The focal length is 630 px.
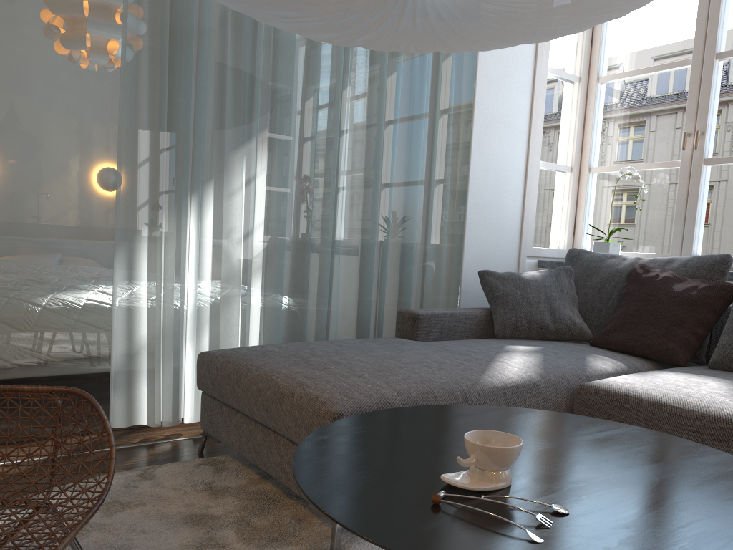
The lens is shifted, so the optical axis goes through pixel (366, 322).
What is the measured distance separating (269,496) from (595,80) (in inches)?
125

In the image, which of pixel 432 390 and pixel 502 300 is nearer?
pixel 432 390

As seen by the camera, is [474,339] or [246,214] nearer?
[246,214]

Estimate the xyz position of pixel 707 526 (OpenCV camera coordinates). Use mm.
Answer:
(470, 280, 873)

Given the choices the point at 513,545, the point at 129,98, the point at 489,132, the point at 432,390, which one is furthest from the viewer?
the point at 489,132

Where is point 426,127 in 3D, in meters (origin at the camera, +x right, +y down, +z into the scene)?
(0.30, -0.98, 3.16)

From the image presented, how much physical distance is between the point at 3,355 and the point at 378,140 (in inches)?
71.8

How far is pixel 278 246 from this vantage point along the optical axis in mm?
2759

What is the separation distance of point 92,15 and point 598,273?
2.41m

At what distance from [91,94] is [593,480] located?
2102 millimetres

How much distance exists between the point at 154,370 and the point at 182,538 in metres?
0.93

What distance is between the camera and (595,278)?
308cm

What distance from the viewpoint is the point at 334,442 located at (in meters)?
1.15

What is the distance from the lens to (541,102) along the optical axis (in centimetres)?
363

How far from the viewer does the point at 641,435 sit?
1309 millimetres

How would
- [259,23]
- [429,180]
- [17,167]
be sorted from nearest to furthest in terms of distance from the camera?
[17,167]
[259,23]
[429,180]

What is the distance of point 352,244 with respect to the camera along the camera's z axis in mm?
2987

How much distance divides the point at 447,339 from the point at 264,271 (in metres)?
0.89

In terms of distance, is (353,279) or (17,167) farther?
(353,279)

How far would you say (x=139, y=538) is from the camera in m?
1.72

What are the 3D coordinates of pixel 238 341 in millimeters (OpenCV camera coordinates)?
(-546, 83, 2704)

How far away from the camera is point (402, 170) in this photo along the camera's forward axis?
311 cm

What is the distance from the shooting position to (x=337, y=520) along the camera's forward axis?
0.82 metres
